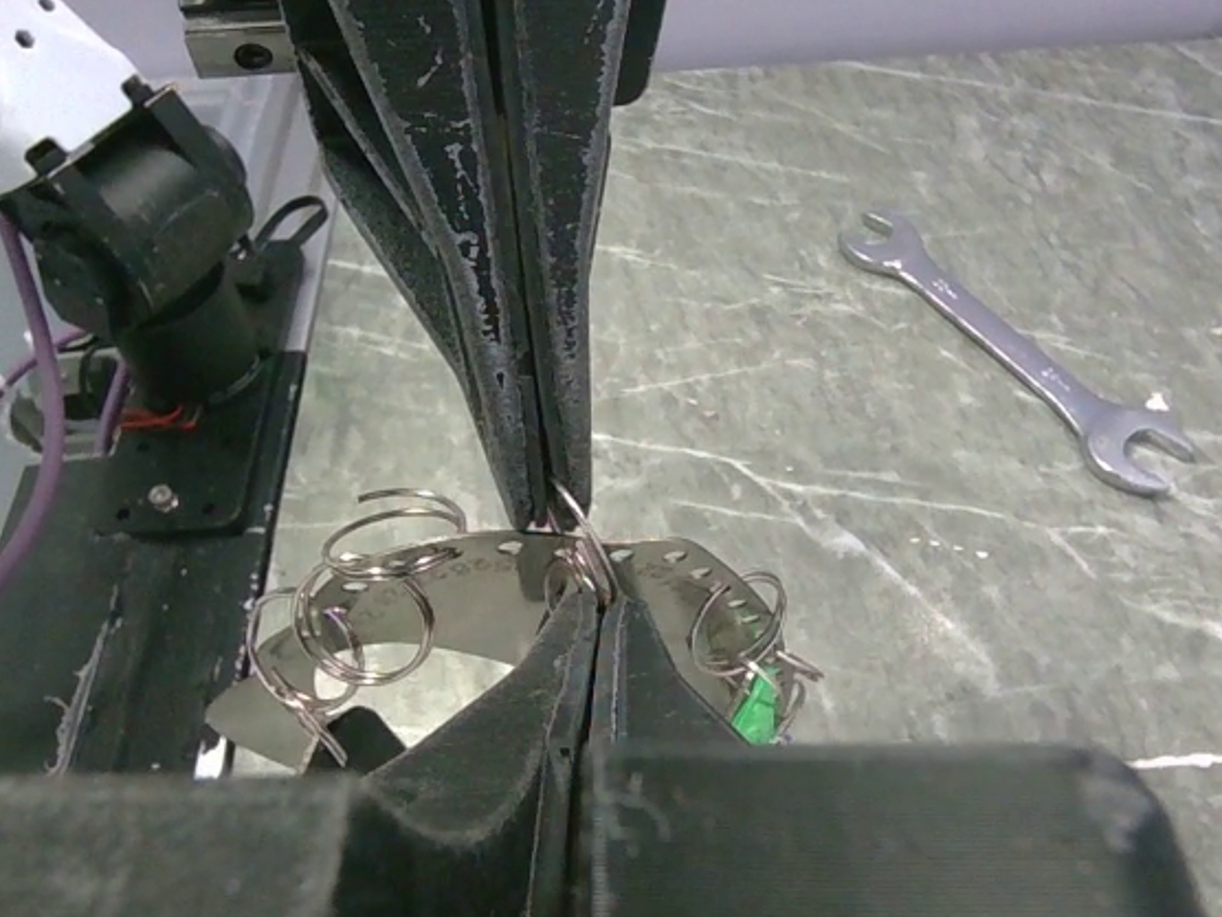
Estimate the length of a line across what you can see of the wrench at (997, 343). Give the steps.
Actual size ≈ 19.6 cm
Edges: (847, 231), (1130, 443)
Size in pixels = sqrt((1130 - 847)^2 + (443 - 231)^2) = 354 px
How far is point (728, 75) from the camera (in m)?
0.653
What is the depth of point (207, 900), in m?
0.031
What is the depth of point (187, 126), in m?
0.387
